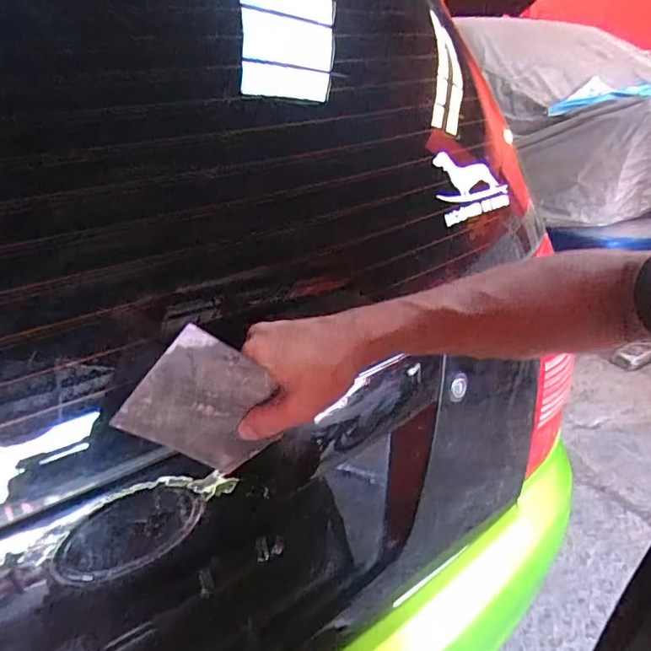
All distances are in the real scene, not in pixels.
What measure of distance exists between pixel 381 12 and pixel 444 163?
0.183m

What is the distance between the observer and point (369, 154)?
561 mm

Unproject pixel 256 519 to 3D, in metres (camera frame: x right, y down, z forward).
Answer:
(-0.069, 0.195, 0.526)

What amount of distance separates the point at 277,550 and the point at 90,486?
9.22 inches

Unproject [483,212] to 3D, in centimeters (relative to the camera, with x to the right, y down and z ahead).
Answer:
(19.5, -14.0, 64.6)

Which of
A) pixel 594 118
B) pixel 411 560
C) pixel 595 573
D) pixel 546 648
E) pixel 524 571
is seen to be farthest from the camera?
pixel 594 118

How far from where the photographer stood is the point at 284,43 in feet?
3.288

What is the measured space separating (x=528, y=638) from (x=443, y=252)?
128.6 cm

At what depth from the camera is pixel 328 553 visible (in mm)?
597

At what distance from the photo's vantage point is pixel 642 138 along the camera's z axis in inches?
91.07

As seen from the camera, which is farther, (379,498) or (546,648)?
(546,648)

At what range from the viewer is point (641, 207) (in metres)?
2.476

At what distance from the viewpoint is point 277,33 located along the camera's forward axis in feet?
3.156

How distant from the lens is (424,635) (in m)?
0.716

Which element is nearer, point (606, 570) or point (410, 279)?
point (410, 279)

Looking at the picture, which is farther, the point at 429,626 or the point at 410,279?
the point at 429,626

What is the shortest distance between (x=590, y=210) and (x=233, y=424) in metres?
2.440

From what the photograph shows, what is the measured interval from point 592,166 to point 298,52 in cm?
183.8

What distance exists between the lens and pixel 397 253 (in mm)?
561

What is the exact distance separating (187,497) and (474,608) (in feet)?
1.905

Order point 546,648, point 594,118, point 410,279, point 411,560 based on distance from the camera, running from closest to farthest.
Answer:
point 410,279
point 411,560
point 546,648
point 594,118

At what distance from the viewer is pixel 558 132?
99.26 inches

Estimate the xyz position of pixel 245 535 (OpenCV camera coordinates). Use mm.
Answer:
(-80, 210, 526)
